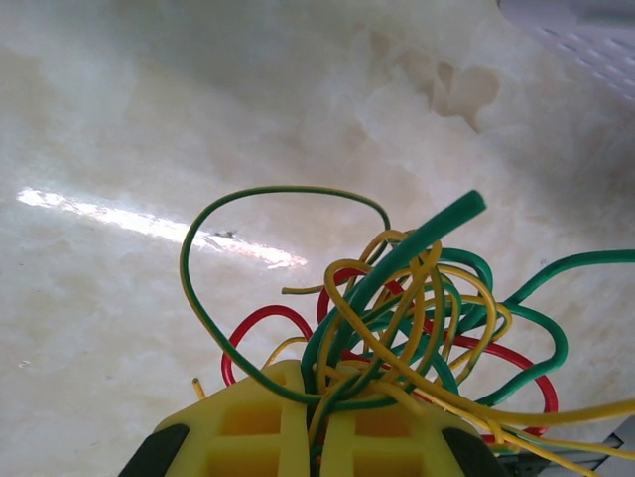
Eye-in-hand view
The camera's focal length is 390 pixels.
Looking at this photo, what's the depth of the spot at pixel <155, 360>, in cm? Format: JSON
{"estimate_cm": 19.7}

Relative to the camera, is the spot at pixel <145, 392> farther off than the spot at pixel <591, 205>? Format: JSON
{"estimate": false}

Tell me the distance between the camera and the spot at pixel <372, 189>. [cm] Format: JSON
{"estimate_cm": 19.0}

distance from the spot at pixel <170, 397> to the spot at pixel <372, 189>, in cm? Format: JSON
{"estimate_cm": 15.7}

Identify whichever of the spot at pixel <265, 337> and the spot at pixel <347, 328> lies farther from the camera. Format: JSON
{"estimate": "spot at pixel <265, 337>"}

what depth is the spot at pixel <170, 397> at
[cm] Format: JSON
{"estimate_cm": 21.4}

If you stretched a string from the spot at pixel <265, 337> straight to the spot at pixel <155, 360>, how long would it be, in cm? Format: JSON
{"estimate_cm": 5.8}

